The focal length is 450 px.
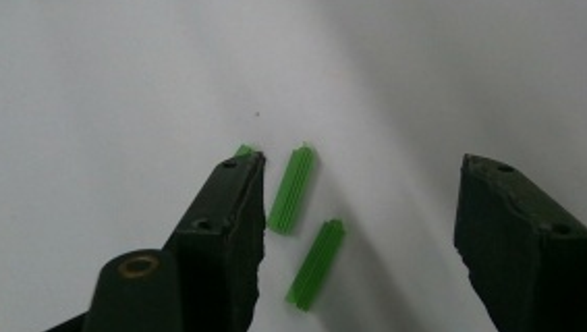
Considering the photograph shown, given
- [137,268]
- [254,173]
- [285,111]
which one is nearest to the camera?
[137,268]

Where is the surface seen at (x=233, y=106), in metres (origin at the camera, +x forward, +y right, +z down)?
(0.140, -0.018, -0.018)

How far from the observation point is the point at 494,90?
130mm

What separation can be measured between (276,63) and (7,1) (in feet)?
0.343

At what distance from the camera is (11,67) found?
15.6 centimetres

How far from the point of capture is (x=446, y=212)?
122 mm

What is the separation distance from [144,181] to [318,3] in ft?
0.261

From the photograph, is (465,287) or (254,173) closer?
(254,173)

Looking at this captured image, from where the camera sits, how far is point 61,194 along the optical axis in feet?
0.457

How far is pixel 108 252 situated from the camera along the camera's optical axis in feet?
0.432

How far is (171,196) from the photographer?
13.4cm

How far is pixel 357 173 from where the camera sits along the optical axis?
0.128 meters

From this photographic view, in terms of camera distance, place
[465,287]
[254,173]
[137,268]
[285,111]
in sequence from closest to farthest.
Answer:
[137,268] < [254,173] < [465,287] < [285,111]

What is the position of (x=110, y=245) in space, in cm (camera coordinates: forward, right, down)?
(13.2, -5.2, 2.3)

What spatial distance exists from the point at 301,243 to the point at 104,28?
10.1cm

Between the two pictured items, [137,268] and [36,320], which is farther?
[36,320]

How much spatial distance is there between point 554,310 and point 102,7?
6.32 inches

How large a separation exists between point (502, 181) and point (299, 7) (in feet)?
0.306

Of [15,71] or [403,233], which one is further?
[15,71]

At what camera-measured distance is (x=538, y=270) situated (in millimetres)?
67

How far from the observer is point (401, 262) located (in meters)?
0.120

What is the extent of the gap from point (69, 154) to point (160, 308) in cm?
10.3

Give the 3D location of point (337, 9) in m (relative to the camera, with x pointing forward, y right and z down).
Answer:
(0.146, 0.014, -0.051)
